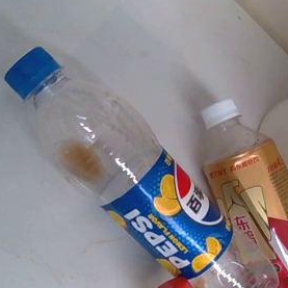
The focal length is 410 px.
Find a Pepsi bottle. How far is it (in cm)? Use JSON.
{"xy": [145, 193], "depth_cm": 24.9}
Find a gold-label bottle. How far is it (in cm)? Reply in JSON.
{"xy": [270, 219], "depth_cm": 32.2}
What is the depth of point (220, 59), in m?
0.42
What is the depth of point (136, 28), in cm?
35.2
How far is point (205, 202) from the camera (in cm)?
27.6
